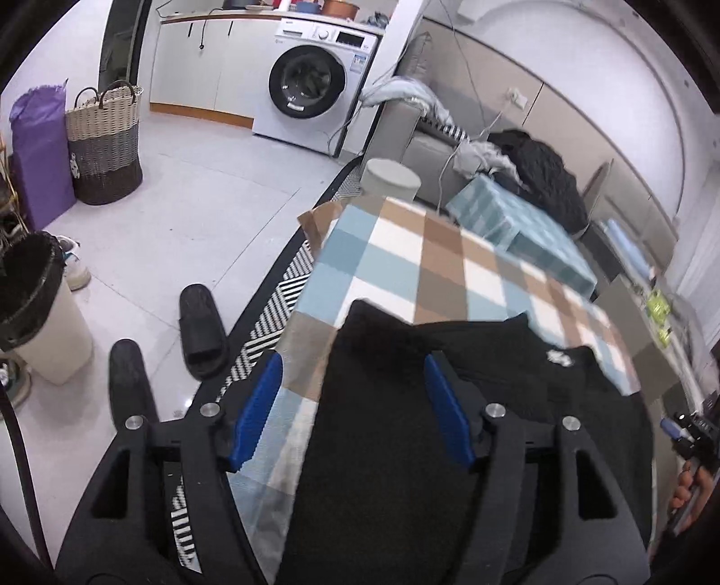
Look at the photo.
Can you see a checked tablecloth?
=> yes
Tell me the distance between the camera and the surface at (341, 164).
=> ~189 cm
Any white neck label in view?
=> yes
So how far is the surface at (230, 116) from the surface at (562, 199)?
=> ~261 cm
